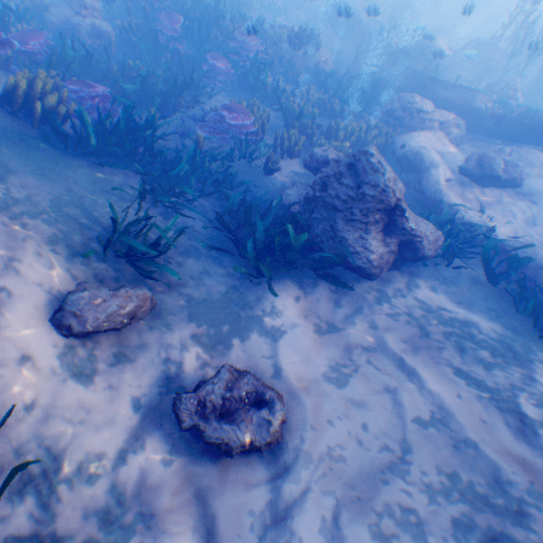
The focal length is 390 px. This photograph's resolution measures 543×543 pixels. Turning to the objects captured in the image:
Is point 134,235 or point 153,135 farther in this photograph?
point 153,135

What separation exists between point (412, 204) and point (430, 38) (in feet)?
34.4

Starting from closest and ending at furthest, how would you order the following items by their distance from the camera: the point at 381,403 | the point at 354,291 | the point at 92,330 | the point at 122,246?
the point at 92,330
the point at 381,403
the point at 122,246
the point at 354,291

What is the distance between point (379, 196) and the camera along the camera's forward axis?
20.9 feet

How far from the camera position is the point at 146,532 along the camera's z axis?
12.4ft

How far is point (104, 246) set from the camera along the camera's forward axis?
5.42m

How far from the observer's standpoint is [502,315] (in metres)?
6.86

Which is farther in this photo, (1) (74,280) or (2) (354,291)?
(2) (354,291)

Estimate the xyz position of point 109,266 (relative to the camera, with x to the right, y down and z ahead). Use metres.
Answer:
(-2.38, -0.11, 5.63)

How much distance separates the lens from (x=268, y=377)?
5.32 meters

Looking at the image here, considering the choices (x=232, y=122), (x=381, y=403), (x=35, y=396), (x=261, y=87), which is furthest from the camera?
(x=261, y=87)

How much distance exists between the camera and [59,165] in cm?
659

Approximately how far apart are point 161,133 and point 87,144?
5.85ft

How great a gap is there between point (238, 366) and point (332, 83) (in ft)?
36.9

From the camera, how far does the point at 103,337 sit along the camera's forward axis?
481 centimetres

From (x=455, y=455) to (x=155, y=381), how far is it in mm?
3497

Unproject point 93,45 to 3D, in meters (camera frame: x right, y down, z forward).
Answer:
(-5.68, -7.22, 11.49)

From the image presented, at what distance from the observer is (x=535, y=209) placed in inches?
408

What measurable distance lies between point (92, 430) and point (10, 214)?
3.09 metres

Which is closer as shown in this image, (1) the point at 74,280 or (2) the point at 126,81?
(1) the point at 74,280

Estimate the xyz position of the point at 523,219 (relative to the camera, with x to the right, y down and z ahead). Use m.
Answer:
(6.61, -1.43, 10.18)

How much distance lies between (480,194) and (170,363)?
943cm

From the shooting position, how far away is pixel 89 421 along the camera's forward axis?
164 inches
